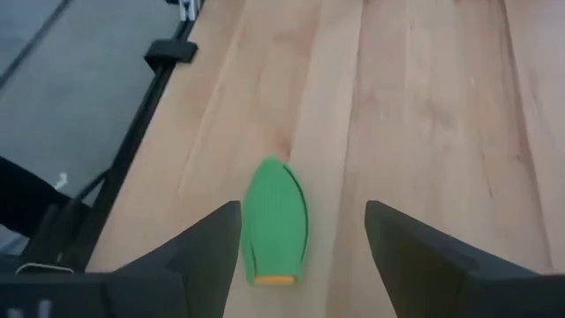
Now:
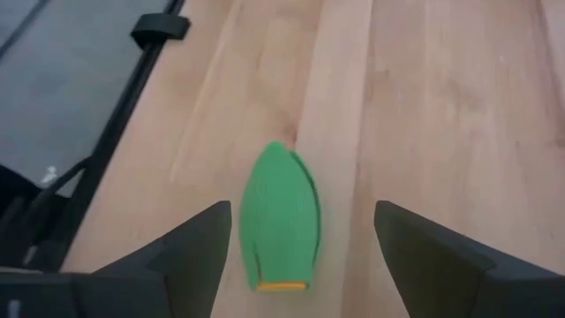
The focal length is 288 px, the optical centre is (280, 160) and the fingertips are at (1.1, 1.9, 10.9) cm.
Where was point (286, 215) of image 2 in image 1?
[278, 220]
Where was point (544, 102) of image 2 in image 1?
[508, 121]
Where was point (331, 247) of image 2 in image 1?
[318, 246]
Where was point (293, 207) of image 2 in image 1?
[285, 213]
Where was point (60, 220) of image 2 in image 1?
[84, 225]
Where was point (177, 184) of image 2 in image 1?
[186, 192]
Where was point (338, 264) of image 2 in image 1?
[325, 260]
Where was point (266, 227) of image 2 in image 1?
[261, 230]
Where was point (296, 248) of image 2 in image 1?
[286, 247]
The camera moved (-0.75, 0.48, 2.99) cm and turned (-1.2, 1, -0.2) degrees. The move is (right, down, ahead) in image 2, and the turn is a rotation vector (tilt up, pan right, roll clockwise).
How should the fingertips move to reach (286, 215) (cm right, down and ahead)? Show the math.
Same point in image 1: (278, 220)
Lens distortion: small
Without the rotation = (278, 220) rotated by (1.2, -1, 0.2) degrees = (273, 214)
Shift in x = 273 − 286 = -13 px
Pixels from centre = 273 − 280 = -7 px
Depth = (focal length × move right − pixels from centre × move ahead) / shift = (288 × (-0.75) − (-7) × 2.99) / (-13) = (-216 − (-20.93)) / (-13) = -195.07 / (-13) = 15.0 cm
Right of the camera = (x − centre x) × depth / focal length = (286 − 280) × 15.0 / 288 = 0.3 cm
Down from the camera = (y − centre y) × depth / focal length = (215 − 160) × 15.0 / 288 = 2.9 cm
From the fingertips = (right, down, depth) − fingertips = (0.3, 2.9, 15.0) − (1.1, 1.9, 10.9) = (-0.8, 1.0, 4.1) cm
Would closing now pinch that exact spot? no
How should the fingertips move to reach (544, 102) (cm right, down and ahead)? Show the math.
Same point in image 1: (508, 121)
Lens distortion: small
Without the rotation = (508, 121) rotated by (1.2, -1, 0.2) degrees = (501, 116)
Shift in x = 501 − 544 = -43 px
Pixels from centre = 501 − 280 = 221 px
Depth = (focal length × move right − pixels from centre × move ahead) / shift = (288 × (-0.75) − 221 × 2.99) / (-43) = (-216 − 660.79) / (-43) = -876.79 / (-43) = 20.4 cm
Right of the camera ≈ 19.0 cm
Down from the camera ≈ -4.2 cm
From the fingertips = (right, down, depth) − fingertips = (19.0, -4.2, 20.4) − (1.1, 1.9, 10.9) = (17.9, -6.1, 9.5) cm
Would closing now pinch that exact spot? no
